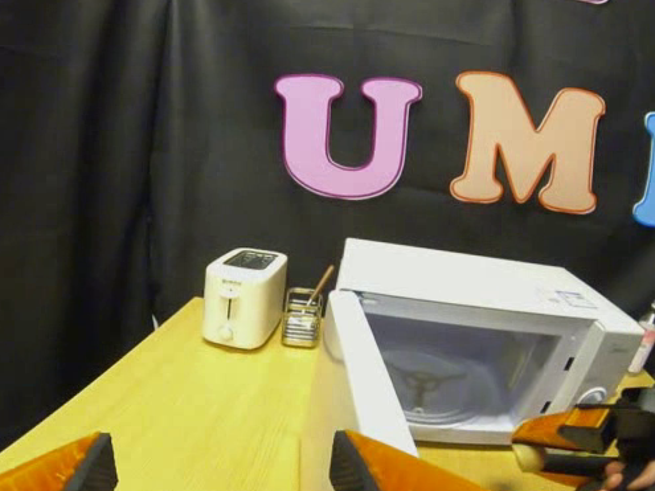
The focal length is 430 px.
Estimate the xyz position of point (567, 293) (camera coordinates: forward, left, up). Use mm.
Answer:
(534, -349, -72)

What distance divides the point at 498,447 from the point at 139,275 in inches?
34.63

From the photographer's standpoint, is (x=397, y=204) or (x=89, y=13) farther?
(x=397, y=204)

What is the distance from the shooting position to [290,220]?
0.953 metres

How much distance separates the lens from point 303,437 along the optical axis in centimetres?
46.3

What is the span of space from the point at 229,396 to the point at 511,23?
3.237 ft

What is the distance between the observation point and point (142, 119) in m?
0.821

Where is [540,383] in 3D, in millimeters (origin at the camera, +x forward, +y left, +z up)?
(476, -289, -194)

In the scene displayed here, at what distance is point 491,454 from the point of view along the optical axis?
501 mm

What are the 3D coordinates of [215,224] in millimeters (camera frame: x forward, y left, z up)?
(955, 260, 57)

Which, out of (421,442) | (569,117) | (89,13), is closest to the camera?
(421,442)

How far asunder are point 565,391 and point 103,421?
1.983 feet

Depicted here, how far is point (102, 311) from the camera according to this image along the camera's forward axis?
0.827 m

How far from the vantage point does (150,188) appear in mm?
918

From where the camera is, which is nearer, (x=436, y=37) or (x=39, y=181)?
(x=39, y=181)

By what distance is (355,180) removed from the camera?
2.974 ft

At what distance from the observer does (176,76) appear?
0.861 m

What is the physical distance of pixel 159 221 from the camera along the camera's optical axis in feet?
3.087

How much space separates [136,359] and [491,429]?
0.563 m

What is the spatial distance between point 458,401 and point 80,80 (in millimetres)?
876

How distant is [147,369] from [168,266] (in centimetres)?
41.9

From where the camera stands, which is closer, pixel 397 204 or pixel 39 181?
pixel 39 181

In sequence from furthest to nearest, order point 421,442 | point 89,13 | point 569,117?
point 569,117 > point 89,13 > point 421,442
